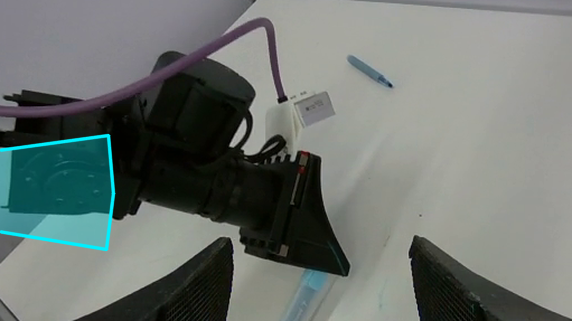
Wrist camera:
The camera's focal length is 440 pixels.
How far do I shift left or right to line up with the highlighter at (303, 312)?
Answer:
0.8 inches left.
